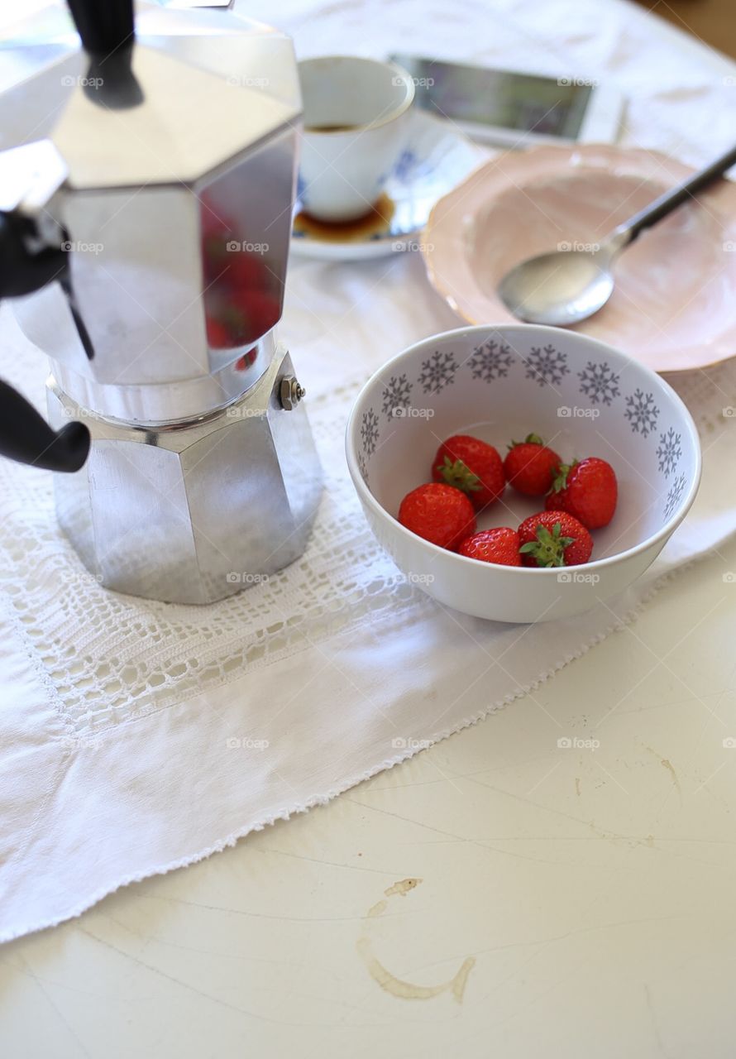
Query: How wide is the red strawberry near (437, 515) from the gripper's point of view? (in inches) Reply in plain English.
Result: 1.1 in wide.
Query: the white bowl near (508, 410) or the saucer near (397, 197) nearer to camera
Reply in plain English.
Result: The white bowl is nearer the lens.
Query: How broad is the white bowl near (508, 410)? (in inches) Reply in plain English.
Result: Around 5.3 in across.
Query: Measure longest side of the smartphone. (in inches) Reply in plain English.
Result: About 4.6 in, I think.
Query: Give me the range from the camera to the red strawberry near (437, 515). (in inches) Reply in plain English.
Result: Roughly 19.6 in.
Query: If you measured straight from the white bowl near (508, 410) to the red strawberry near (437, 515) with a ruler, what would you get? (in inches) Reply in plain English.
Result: About 2.9 in apart.
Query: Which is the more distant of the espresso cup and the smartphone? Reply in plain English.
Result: Probably the smartphone.
